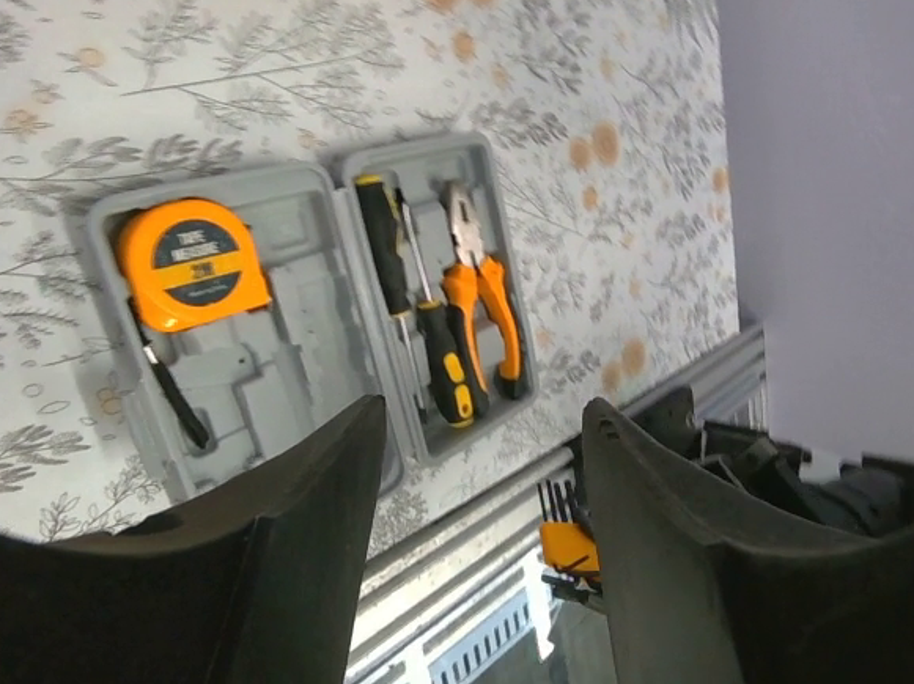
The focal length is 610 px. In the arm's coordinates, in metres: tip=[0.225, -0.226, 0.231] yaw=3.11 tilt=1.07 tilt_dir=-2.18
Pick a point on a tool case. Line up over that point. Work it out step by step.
Tool case: pixel (269, 373)
Spot straight below the gripper: (184, 350)
Error right in the picture ≈ 0.041 m
Error up in the picture ≈ -0.014 m
Picture right, in the arm's axes = (cos(yaw), sin(yaw)) = (cos(3.11), sin(3.11)) = (-1.000, 0.032)
Picture up, in the arm's axes = (-sin(yaw), cos(yaw)) = (-0.032, -1.000)
Move = error right × picture right + error up × picture up = 0.041 × (-1.000, 0.032) + (-0.014) × (-0.032, -1.000) = (-0.041, 0.015) m
Goal = tip + move = (0.225, -0.226) + (-0.041, 0.015) = (0.184, -0.211) m
Distance to move = √((-0.041)² + 0.015²) = 0.044 m
Already lined up (within 0.02 m)? 0.044 ≥ 0.02, so no
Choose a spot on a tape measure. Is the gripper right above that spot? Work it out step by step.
Tape measure: pixel (186, 252)
Spot straight below the gripper: (184, 350)
Error right in the picture ≈ -0.002 m
Error up in the picture ≈ 0.046 m
Picture right, in the arm's axes = (cos(yaw), sin(yaw)) = (cos(3.11), sin(3.11)) = (-1.000, 0.032)
Picture up, in the arm's axes = (-sin(yaw), cos(yaw)) = (-0.032, -1.000)
Move = error right × picture right + error up × picture up = -0.002 × (-1.000, 0.032) + 0.046 × (-0.032, -1.000) = (0.001, -0.046) m
Goal = tip + move = (0.225, -0.226) + (0.001, -0.046) = (0.226, -0.272) m
Distance to move = √(0.001² + (-0.046)²) = 0.046 m
Lined up (within 0.02 m)? 0.046 ≥ 0.02, so no
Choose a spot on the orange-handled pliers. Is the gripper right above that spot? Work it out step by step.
Orange-handled pliers: pixel (477, 275)
Spot straight below the gripper: (184, 350)
Error right in the picture ≈ 0.188 m
Error up in the picture ≈ 0.041 m
Picture right, in the arm's axes = (cos(yaw), sin(yaw)) = (cos(3.11), sin(3.11)) = (-1.000, 0.032)
Picture up, in the arm's axes = (-sin(yaw), cos(yaw)) = (-0.032, -1.000)
Move = error right × picture right + error up × picture up = 0.188 × (-1.000, 0.032) + 0.041 × (-0.032, -1.000) = (-0.189, -0.035) m
Goal = tip + move = (0.225, -0.226) + (-0.189, -0.035) = (0.036, -0.261) m
Distance to move = √((-0.189)² + (-0.035)²) = 0.192 m
Lined up (within 0.02 m)? 0.192 ≥ 0.02, so no
